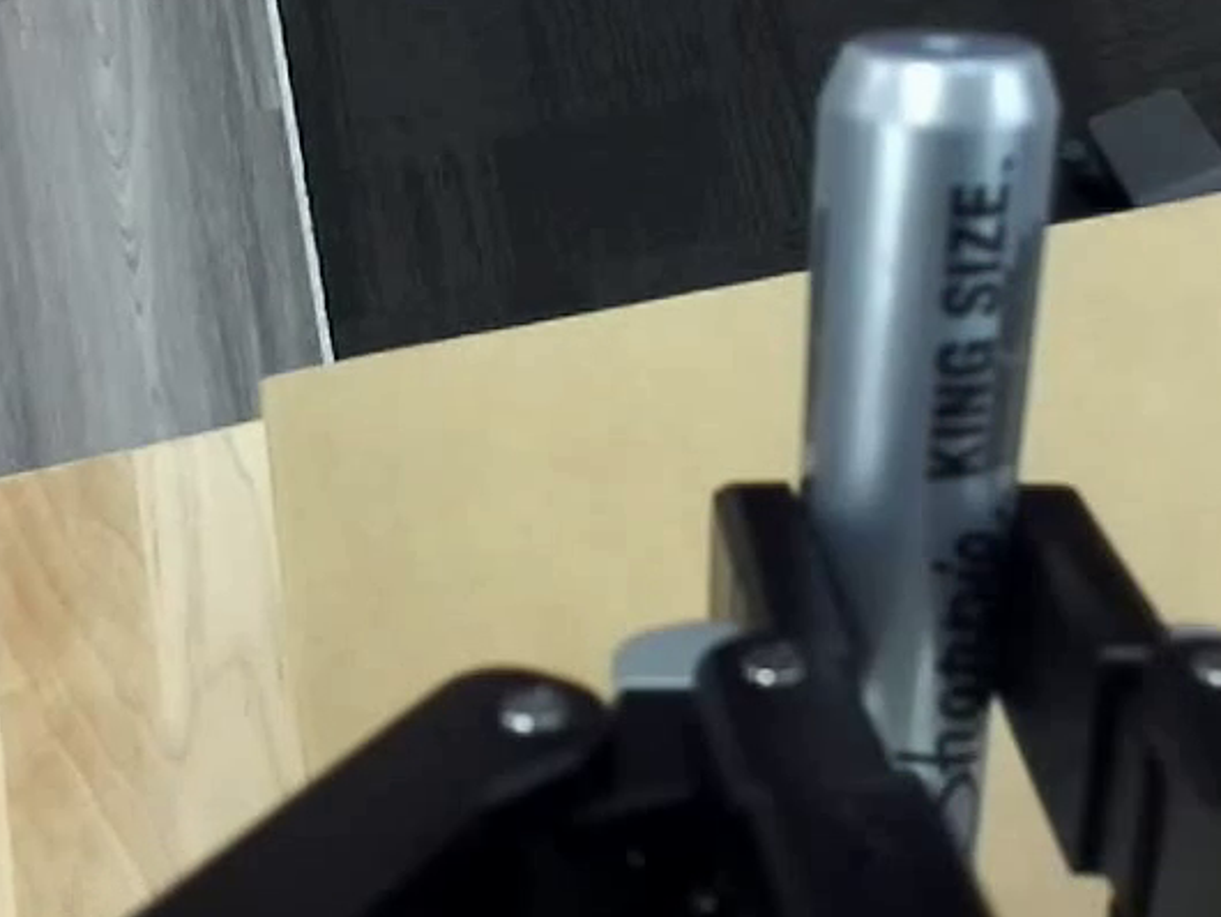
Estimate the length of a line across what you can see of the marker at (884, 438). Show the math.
Physical size ≈ 2.0 cm
Edge pixels: (805, 434), (1022, 446)
Apparent size = sqrt((1022 - 805)^2 + (446 - 434)^2) = 217 px
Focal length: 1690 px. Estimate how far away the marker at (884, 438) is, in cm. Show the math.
Distance from the camera = focal length * physical size / apparent size = 1690 * 2.0 / 217 = 15.6 cm
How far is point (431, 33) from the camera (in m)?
1.408
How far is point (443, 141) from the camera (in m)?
1.383
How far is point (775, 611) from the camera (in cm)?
14.1
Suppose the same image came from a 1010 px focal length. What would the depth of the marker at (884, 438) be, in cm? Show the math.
Distance from the camera = focal length * physical size / apparent size = 1010 * 2.0 / 217 = 9.3 cm
